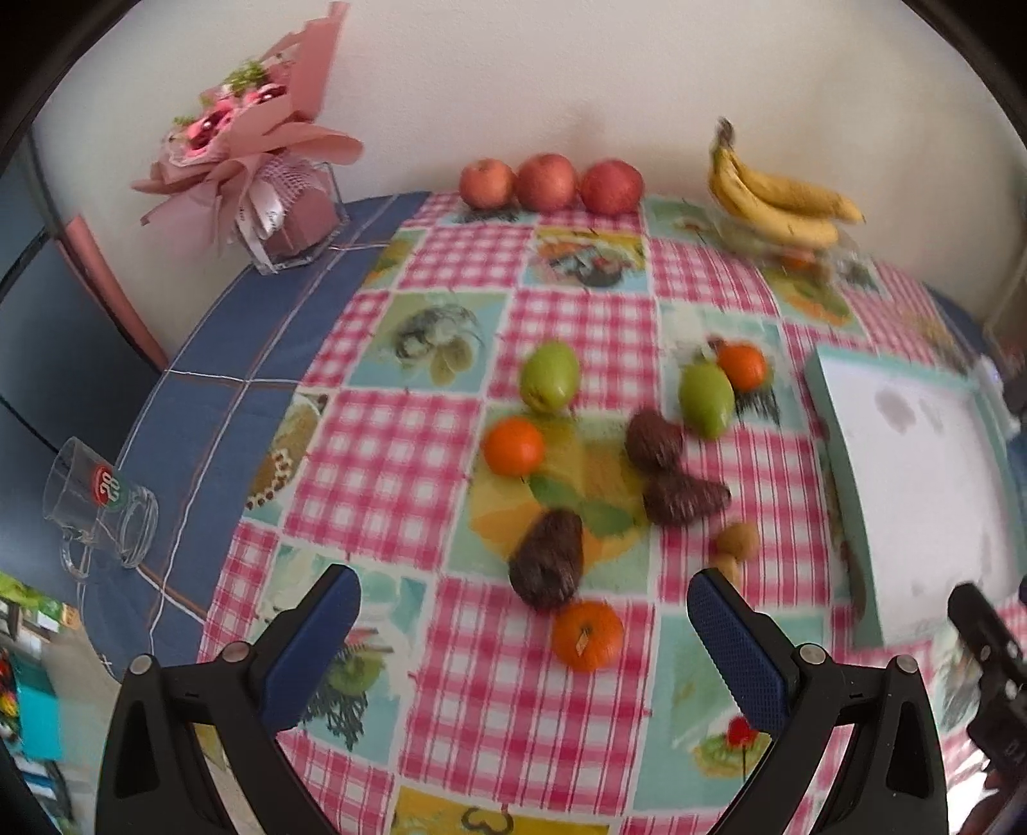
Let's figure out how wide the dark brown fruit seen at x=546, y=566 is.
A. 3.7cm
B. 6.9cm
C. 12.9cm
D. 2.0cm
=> A
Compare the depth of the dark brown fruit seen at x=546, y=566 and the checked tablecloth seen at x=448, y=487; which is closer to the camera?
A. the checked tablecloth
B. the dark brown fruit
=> B
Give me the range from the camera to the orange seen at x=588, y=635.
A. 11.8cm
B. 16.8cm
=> B
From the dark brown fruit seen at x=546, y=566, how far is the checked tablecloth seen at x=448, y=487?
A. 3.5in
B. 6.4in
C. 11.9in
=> A
